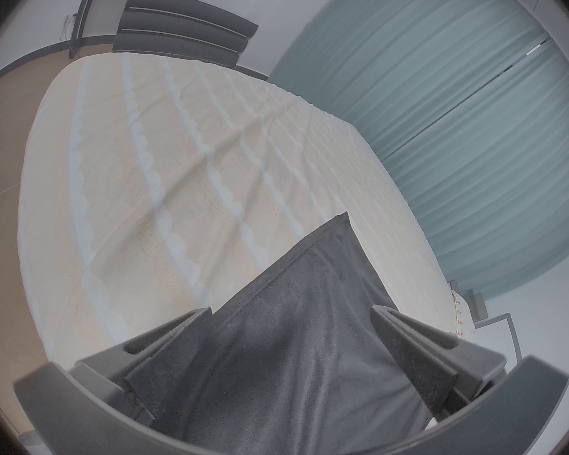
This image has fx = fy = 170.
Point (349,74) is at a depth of 1.144 metres.
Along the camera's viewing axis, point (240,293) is 0.156 metres out.
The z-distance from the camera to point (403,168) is 1.184 metres.
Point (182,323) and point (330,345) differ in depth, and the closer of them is point (182,323).
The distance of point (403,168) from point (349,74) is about 0.966 metres.
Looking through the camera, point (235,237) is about 0.179 metres away.
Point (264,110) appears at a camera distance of 0.350 metres.
